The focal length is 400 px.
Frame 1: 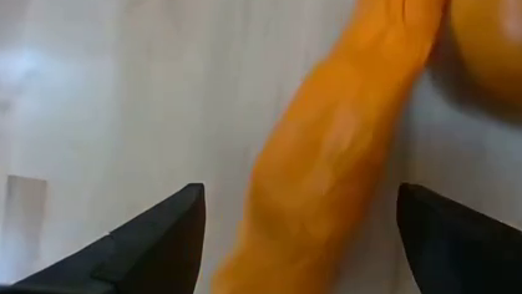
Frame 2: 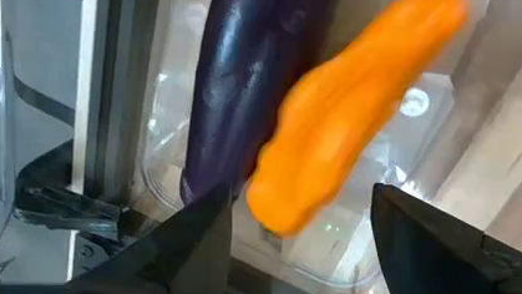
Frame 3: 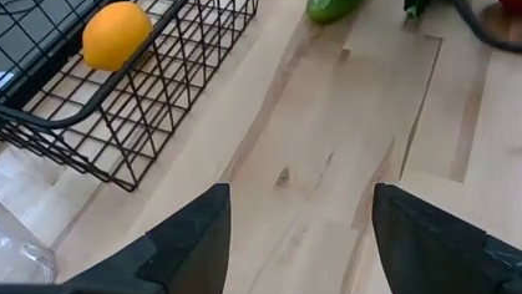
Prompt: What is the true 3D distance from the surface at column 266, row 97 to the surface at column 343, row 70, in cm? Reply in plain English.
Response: From the surface at column 266, row 97 to the surface at column 343, row 70 it is 8 centimetres.

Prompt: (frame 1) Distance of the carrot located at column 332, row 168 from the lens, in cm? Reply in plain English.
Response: The carrot located at column 332, row 168 lies at roughly 10 centimetres from the camera.

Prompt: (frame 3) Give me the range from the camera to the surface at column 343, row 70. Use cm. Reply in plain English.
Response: The depth at the surface at column 343, row 70 is 38 centimetres.

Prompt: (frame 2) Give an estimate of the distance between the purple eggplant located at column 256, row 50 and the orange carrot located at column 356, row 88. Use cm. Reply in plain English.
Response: The distance separating the purple eggplant located at column 256, row 50 and the orange carrot located at column 356, row 88 is roughly 4 centimetres.

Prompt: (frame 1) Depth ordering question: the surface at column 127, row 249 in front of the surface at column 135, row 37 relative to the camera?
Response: Yes.

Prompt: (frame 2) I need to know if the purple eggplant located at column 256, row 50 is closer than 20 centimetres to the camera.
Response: Yes.

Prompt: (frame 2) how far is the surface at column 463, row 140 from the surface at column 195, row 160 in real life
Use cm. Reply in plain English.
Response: The straight-line distance between the surface at column 195, row 160 and the surface at column 463, row 140 is 12 centimetres.

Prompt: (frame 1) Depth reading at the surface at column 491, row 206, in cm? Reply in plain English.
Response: From the lens, the surface at column 491, row 206 is about 12 centimetres away.

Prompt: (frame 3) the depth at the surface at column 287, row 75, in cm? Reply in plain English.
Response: The photo places the surface at column 287, row 75 at a depth of 38 centimetres.

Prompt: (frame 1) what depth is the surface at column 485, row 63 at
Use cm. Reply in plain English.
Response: The camera is separated from the surface at column 485, row 63 by 10 centimetres.

